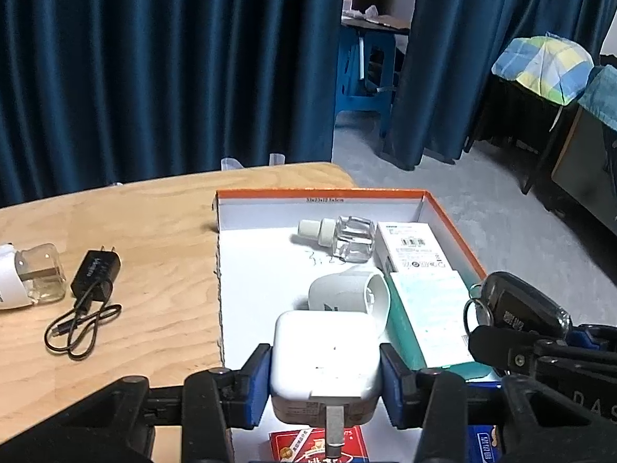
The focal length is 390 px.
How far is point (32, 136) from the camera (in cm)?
78.6
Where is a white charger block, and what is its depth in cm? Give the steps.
Pixel: (325, 356)
Edges: (271, 368), (378, 368)
Size in pixels = 378 − 271 = 107 px
True size ≈ 3.8 cm
Distance from the camera = focal length × true size / size in pixels = 390 × 3.8 / 107 = 13.9 cm
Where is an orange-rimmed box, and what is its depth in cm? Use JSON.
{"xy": [267, 270], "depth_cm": 37.2}
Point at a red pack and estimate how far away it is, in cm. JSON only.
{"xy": [302, 446], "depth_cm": 22.9}
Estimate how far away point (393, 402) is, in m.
0.116
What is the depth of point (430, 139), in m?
1.487
